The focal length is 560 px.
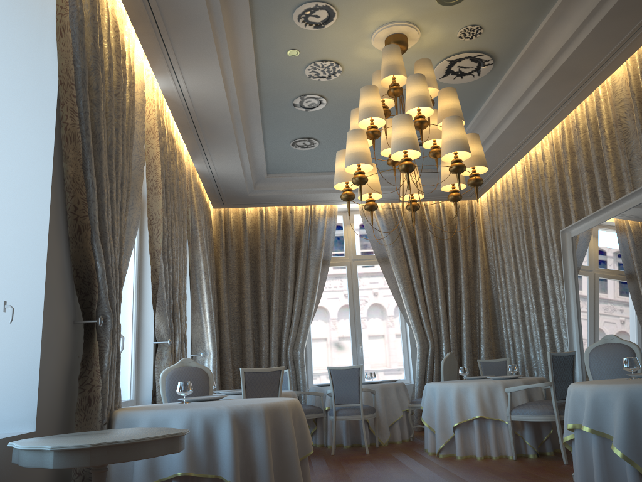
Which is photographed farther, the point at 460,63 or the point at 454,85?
the point at 454,85

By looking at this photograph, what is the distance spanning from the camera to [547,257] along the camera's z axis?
8.07 m

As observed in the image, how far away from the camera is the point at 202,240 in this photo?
8320 millimetres

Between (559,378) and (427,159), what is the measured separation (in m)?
4.31

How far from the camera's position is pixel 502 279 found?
9649 mm

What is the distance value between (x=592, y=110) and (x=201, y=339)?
625 cm

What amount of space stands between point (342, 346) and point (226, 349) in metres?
7.47

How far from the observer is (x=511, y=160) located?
28.1 feet

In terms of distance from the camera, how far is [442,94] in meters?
5.28

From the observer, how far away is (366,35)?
5.65 m

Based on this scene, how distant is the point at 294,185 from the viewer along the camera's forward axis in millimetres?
9536

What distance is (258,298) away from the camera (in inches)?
387

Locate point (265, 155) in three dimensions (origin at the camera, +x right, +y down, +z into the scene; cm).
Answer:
(-85, -131, 854)

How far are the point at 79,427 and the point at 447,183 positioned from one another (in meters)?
3.88

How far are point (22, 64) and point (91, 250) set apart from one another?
1.32m

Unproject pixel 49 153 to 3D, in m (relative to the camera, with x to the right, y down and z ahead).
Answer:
(-1.76, -0.57, 3.60)

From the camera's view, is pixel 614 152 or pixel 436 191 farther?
pixel 436 191

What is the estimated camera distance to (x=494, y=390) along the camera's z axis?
6.30 m

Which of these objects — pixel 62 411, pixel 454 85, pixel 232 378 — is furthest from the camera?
pixel 232 378

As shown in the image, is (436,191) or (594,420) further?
(436,191)

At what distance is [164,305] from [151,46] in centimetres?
265

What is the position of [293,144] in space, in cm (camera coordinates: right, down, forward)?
(-41, -141, 815)

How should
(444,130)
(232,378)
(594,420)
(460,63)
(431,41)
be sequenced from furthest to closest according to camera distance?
1. (232,378)
2. (460,63)
3. (431,41)
4. (444,130)
5. (594,420)
